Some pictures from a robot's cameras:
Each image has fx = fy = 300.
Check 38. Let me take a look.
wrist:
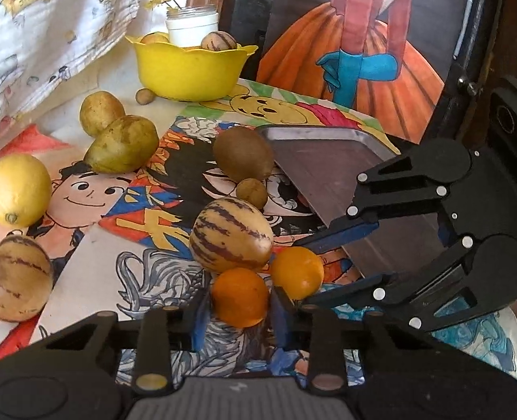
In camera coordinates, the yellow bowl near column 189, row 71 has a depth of 39.5 cm.
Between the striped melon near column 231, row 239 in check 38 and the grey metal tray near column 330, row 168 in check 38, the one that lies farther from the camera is the grey metal tray.
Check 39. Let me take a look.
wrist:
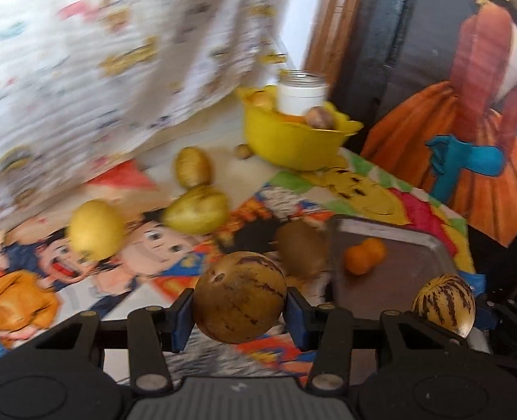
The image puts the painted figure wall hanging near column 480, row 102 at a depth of 60.6 cm.
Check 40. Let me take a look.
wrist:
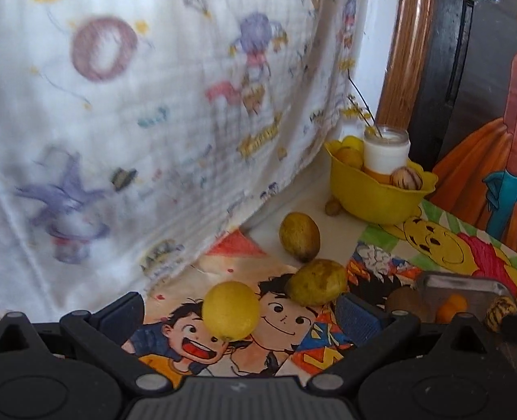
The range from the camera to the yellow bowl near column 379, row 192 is 44.0 cm.
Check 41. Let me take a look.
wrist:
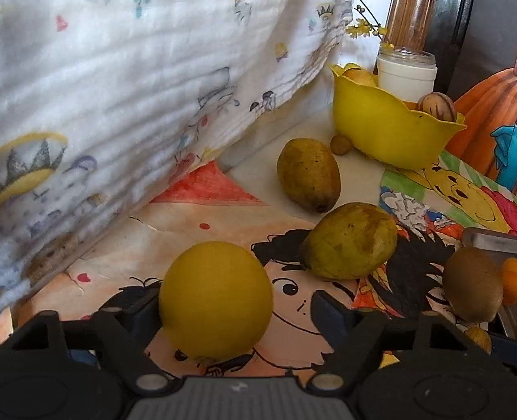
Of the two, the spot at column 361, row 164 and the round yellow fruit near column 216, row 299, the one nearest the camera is the round yellow fruit near column 216, row 299.
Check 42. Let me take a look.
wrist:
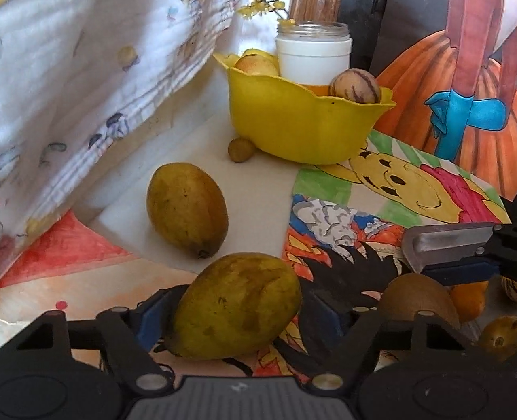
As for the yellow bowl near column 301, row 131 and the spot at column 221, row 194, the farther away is the yellow bowl near column 301, row 131.
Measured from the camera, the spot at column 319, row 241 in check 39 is 30.2 cm away.
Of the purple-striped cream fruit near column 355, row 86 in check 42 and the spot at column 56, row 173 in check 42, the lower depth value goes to the spot at column 56, row 173 in check 42.
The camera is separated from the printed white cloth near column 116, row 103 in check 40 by 13.6 cm.
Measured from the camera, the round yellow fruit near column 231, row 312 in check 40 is 25.5 cm away.
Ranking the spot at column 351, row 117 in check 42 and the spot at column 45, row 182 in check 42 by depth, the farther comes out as the spot at column 351, row 117 in check 42.
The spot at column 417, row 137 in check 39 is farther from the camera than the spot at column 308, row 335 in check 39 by 63.3 cm.
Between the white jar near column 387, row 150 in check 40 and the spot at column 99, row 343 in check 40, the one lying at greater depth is the white jar near column 387, row 150 in check 40.
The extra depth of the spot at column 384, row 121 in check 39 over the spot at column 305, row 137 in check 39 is 32.8 cm.
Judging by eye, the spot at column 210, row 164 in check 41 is 25.5 cm from the camera.
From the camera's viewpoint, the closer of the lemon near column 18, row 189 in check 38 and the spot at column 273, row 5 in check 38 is the lemon near column 18, row 189 in check 38.
